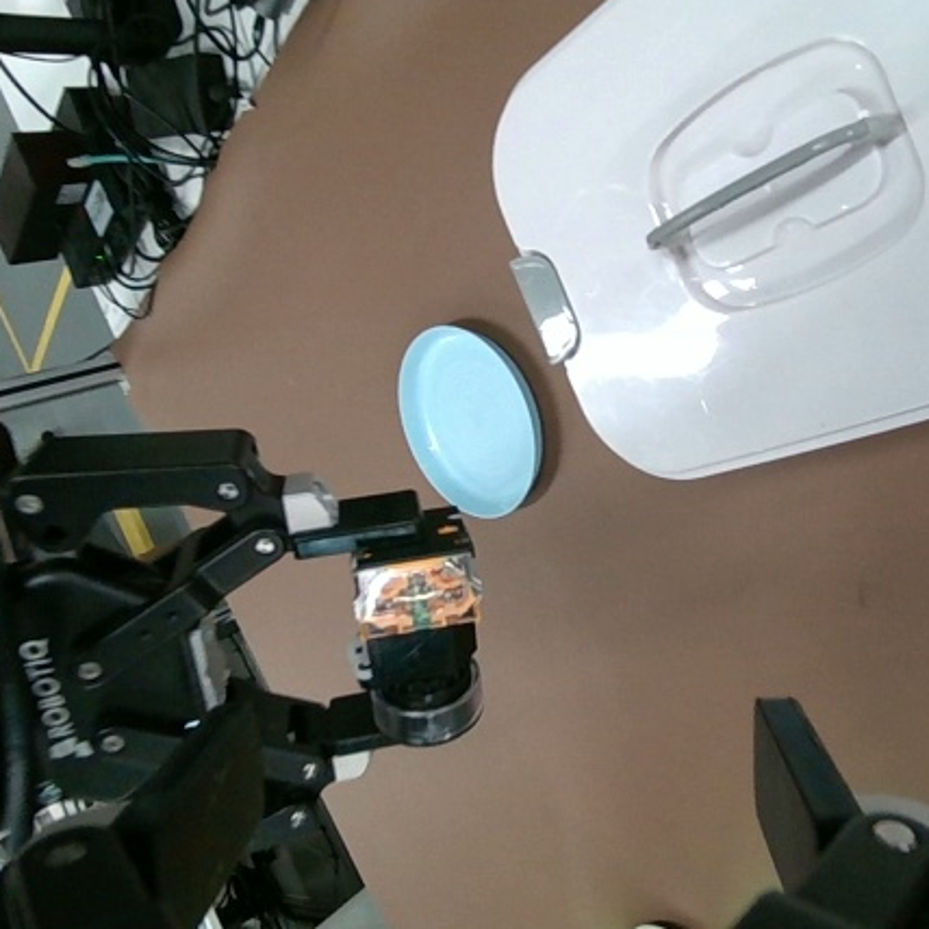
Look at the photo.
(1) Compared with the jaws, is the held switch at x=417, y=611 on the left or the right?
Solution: The side of the gripper that the held switch at x=417, y=611 is on is the left.
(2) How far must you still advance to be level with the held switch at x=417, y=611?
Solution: Depth-wise, along the approach, the held switch at x=417, y=611 lies in front of the fingers by 8.2 cm.
